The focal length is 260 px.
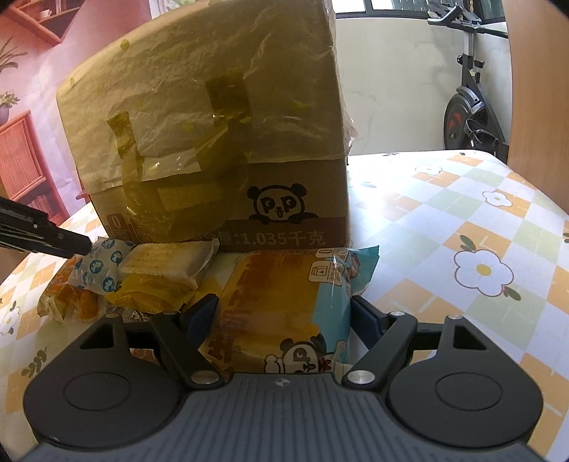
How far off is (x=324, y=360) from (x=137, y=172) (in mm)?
212

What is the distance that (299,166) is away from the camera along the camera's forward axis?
0.598 feet

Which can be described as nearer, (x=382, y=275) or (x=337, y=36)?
(x=382, y=275)

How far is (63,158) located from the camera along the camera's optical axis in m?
0.74

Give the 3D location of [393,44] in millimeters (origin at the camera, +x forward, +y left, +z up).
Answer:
(1119, -625, 1075)

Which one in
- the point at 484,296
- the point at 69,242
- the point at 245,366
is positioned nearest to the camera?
the point at 245,366

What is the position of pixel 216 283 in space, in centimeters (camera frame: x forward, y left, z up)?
(21.6, 5.5, -4.0)

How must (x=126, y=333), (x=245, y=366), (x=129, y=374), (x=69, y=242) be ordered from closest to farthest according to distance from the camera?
(x=129, y=374), (x=126, y=333), (x=245, y=366), (x=69, y=242)

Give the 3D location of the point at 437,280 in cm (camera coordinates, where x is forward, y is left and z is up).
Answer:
(17.1, -11.4, -3.3)

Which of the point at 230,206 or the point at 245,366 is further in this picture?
the point at 230,206

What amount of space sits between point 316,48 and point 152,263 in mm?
219

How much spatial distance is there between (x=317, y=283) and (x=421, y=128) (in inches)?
64.40

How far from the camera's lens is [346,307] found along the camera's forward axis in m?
0.11

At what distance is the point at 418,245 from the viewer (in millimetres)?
207

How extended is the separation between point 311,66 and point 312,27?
2.7 cm

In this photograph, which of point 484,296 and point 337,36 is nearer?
point 484,296

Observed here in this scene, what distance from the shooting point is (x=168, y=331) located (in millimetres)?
77

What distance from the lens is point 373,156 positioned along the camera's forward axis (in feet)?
1.37

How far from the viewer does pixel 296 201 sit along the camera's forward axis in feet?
0.66

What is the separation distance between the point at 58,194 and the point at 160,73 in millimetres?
986

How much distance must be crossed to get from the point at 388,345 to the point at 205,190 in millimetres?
170

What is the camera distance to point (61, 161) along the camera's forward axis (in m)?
0.74

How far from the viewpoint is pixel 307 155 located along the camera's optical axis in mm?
176
